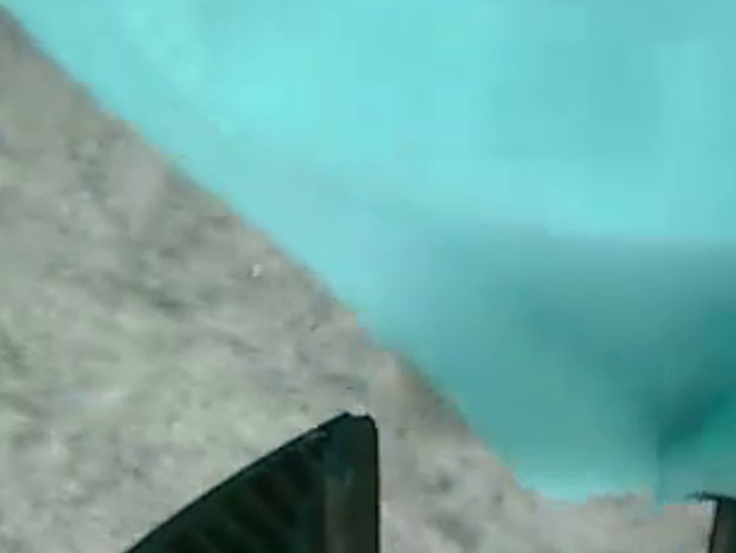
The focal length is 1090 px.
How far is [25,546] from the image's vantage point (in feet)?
0.55

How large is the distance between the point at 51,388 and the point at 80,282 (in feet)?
0.07

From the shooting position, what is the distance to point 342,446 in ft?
0.40

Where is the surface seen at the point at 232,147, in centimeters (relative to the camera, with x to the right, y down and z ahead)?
(-1.3, -1.3, 10.8)

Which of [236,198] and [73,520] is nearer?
[236,198]

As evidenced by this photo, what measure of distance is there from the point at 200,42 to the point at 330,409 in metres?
0.06

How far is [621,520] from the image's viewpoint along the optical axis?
146 mm

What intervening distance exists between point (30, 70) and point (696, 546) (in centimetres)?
10.3

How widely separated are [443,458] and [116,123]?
6.0 cm

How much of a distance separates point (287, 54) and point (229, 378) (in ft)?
0.17

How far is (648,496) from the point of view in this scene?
5.60 inches

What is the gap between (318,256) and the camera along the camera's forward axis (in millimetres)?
117

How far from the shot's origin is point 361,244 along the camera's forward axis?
0.11 meters

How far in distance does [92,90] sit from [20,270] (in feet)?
0.10

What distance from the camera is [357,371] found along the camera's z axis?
134mm

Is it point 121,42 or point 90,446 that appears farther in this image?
point 90,446

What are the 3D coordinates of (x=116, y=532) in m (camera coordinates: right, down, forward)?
(-0.037, 0.037, 0.162)

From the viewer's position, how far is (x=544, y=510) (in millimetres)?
146

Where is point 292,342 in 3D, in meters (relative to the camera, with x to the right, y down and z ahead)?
(-0.009, 0.008, 0.132)

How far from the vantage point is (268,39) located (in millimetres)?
101
